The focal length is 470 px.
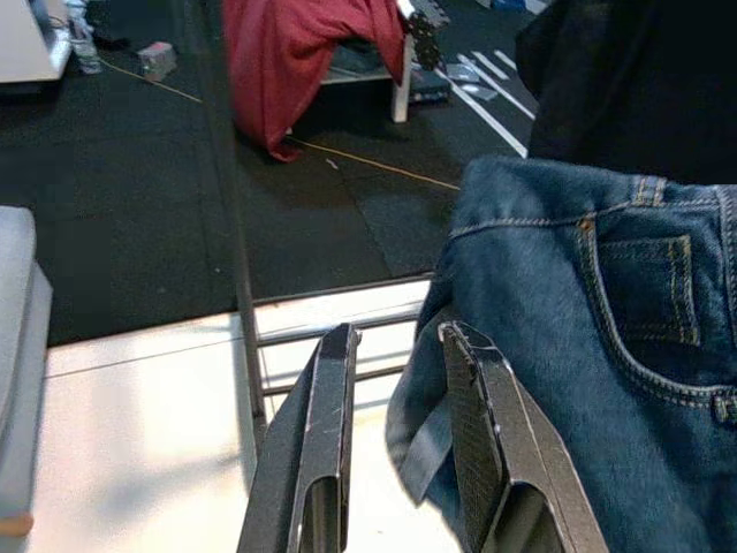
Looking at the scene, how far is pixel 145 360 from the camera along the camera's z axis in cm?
98.0

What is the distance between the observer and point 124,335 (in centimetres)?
101.8

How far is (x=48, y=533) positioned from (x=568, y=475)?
971 millimetres

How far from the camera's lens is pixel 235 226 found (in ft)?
1.707

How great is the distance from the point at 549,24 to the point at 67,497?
1076mm

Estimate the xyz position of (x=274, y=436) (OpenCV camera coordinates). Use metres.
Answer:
(-0.016, 0.026, 0.077)

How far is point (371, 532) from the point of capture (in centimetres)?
78.5

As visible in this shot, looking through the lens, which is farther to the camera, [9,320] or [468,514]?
[9,320]

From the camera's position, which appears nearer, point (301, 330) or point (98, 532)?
point (98, 532)

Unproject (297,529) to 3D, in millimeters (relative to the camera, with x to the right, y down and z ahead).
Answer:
(-10, 34, 62)

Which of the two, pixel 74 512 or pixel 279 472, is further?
pixel 74 512

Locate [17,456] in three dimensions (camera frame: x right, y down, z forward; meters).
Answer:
(-0.510, 0.259, 0.670)

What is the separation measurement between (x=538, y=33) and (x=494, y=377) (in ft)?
2.425

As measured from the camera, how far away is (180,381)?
952 millimetres

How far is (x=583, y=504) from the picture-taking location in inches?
2.57

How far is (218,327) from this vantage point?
3.457ft

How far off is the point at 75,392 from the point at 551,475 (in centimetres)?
107.2

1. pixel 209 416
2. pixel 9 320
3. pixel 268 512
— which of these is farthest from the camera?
pixel 209 416

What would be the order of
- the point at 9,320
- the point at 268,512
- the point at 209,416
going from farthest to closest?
the point at 209,416 → the point at 9,320 → the point at 268,512

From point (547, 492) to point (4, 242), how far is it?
3.139 ft

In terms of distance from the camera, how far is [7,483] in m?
0.635

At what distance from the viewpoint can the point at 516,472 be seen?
0.069 meters

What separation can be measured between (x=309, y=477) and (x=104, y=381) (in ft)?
3.417
